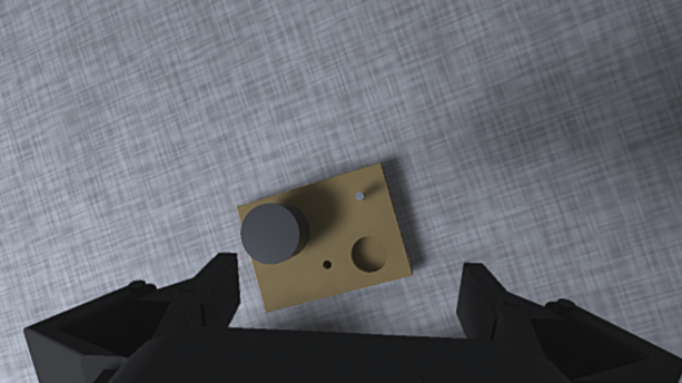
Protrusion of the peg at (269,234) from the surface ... 2.4 centimeters
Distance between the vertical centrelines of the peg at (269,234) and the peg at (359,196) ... 5.3 centimeters
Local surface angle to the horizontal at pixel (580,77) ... 0 degrees
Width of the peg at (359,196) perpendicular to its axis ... 0.5 centimeters
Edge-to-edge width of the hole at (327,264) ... 0.6 centimeters
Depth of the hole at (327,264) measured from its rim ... 0.6 centimeters
